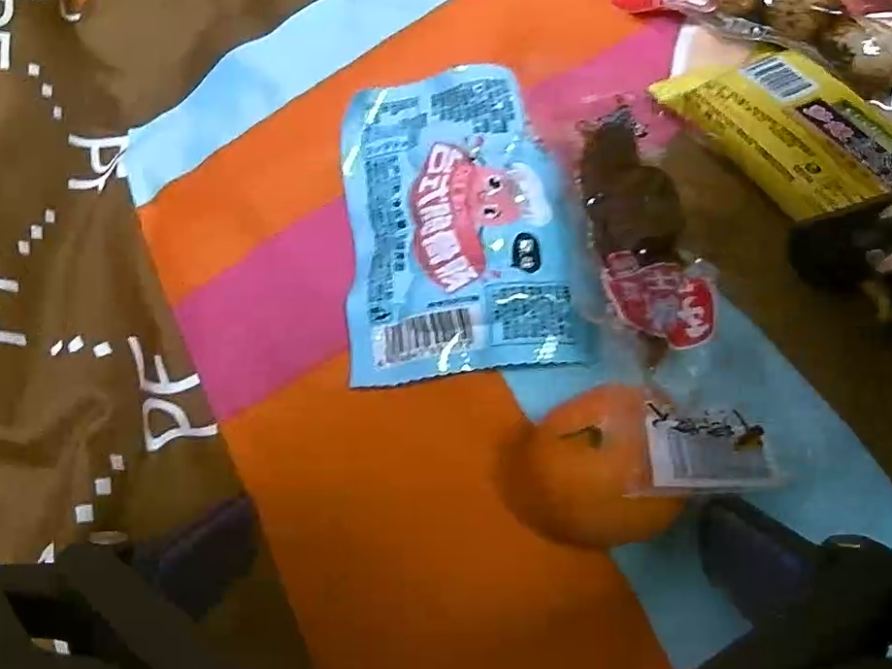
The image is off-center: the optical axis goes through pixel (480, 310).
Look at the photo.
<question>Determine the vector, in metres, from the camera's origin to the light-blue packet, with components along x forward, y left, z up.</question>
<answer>(0.188, 0.004, 0.022)</answer>
